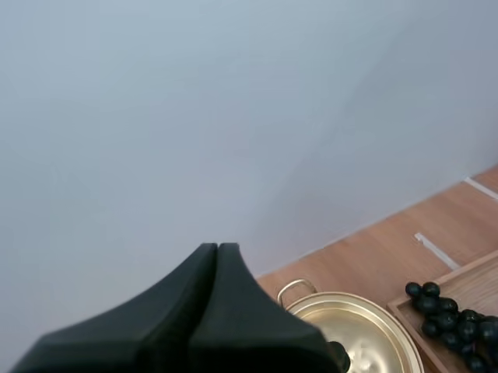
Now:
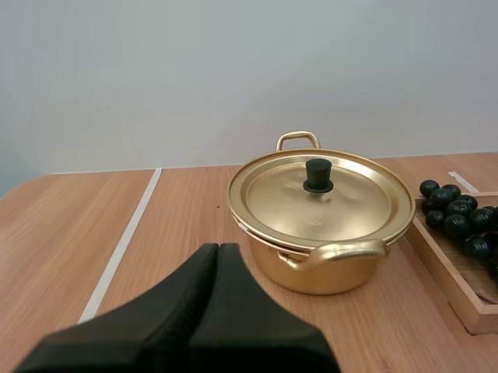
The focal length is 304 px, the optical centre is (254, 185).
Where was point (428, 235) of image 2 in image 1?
[430, 351]
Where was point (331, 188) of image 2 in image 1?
[349, 362]
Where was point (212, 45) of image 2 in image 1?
[180, 220]
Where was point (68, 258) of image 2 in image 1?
out of view
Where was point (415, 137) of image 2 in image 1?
[377, 208]
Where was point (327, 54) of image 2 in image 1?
[287, 185]
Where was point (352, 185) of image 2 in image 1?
[362, 343]
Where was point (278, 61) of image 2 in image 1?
[245, 207]
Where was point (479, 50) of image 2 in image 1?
[410, 134]
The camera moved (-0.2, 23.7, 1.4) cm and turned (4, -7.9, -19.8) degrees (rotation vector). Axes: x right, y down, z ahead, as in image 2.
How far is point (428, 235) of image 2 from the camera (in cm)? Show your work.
Same point in image 1: (430, 351)
Lens distortion: small
Without the rotation = (430, 351) rotated by (-4, 7.9, 19.8) degrees = (418, 461)
Shift in y = 461 - 235 = 226 px
Pixels from centre = 461 - 185 = 276 px
Depth = (focal length * move down - pixels from centre * move ahead) / shift = (304 * 23.7 - 276 * 1.4) / 226 = (7204.8 - 386.4) / 226 = 6818.4 / 226 = 30.2 cm
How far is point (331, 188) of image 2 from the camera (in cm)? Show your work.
Same point in image 1: (349, 362)
Lens distortion: small
Without the rotation = (349, 362) rotated by (-4, 7.9, 19.8) degrees = (325, 431)
Shift in y = 431 - 188 = 243 px
Pixels from centre = 431 - 185 = 246 px
Depth = (focal length * move down - pixels from centre * move ahead) / shift = (304 * 23.7 - 246 * 1.4) / 243 = (7204.8 - 344.4) / 243 = 6860.4 / 243 = 28.2 cm
